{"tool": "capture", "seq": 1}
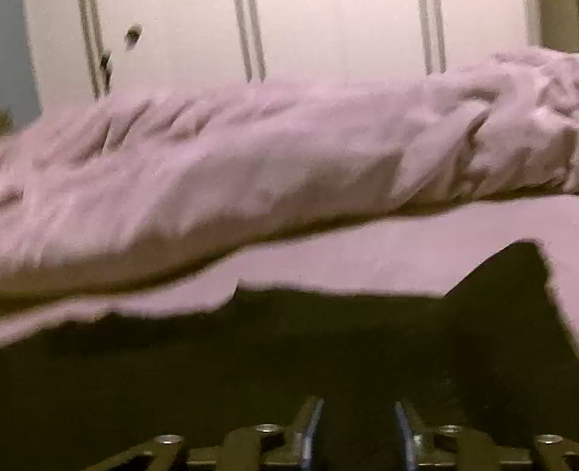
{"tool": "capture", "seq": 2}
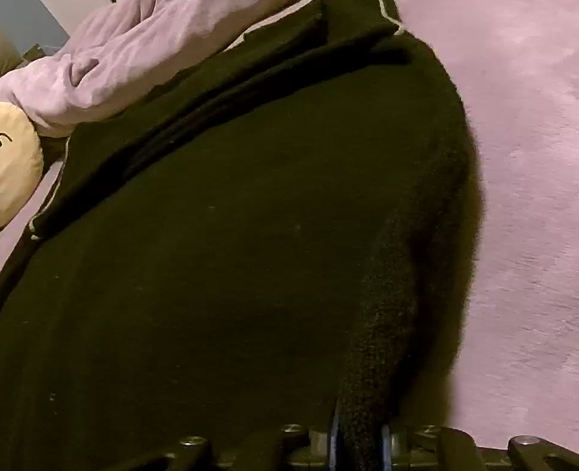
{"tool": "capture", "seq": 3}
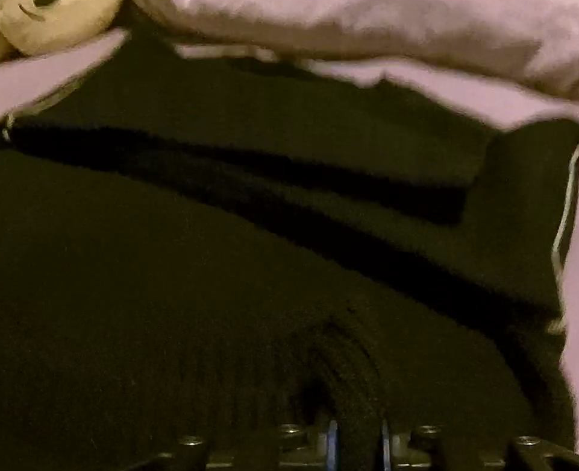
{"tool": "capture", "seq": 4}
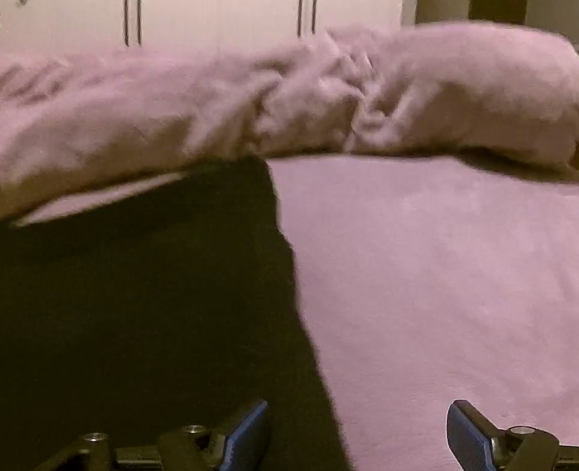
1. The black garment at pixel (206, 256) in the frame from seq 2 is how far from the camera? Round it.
Roughly 25 centimetres from the viewpoint.
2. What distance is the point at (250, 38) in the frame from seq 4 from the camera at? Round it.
Roughly 193 centimetres from the viewpoint.
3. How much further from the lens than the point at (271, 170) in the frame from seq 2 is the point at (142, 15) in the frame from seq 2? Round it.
Around 76 centimetres deeper.
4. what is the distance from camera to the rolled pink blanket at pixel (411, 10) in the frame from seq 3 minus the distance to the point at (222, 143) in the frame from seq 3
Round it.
Looks like 21 centimetres.
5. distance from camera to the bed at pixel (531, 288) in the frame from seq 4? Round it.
Somewhere near 29 centimetres.
